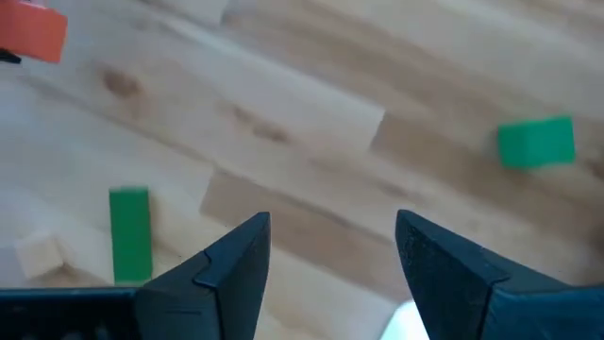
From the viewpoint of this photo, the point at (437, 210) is 0.233 m away.
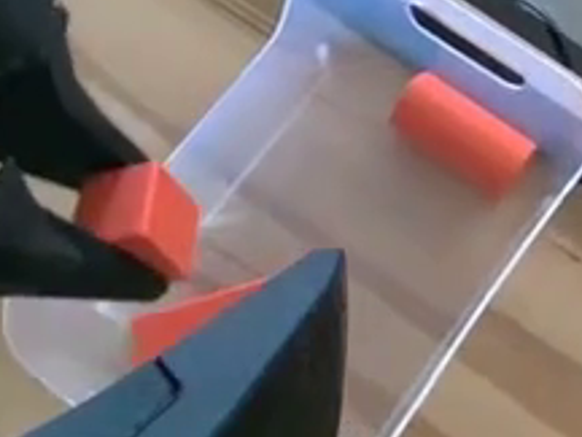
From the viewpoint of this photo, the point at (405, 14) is 0.378 m away.
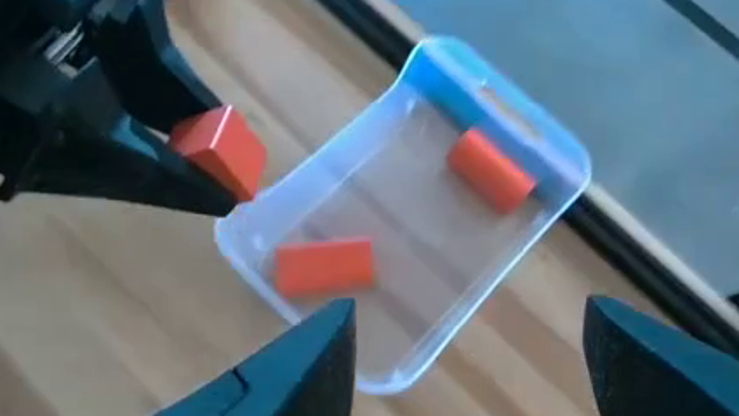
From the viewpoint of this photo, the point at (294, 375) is 0.074 m away.
